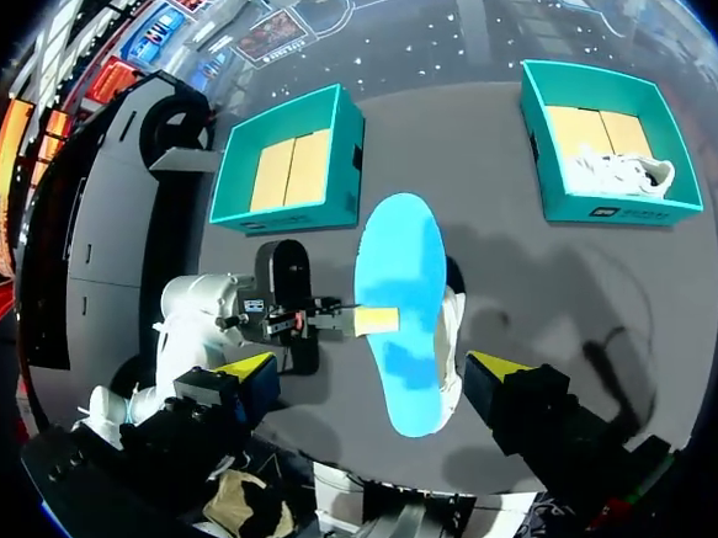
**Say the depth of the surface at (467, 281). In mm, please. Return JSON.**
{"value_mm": 460}

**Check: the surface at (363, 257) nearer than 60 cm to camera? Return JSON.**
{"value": true}

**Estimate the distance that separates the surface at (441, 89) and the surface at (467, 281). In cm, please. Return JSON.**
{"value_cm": 47.3}

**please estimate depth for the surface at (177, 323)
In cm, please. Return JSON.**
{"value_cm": 30.8}

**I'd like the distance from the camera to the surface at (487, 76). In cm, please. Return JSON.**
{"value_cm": 45.2}

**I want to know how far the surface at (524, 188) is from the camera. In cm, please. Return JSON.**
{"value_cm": 42.3}

